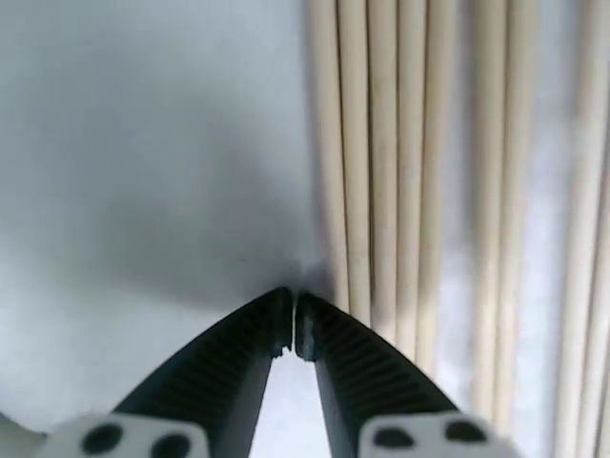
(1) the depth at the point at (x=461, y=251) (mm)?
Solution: It's roughly 141 mm from the lens.
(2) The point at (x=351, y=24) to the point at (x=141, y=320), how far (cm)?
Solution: I'd say 11.1 cm.
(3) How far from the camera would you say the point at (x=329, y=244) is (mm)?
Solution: Depth: 136 mm.
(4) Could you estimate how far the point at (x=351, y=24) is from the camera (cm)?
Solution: Approximately 11.0 cm.
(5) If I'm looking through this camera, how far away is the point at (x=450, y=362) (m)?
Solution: Looks like 0.158 m.
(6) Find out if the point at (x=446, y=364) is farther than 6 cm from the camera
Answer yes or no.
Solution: Yes.
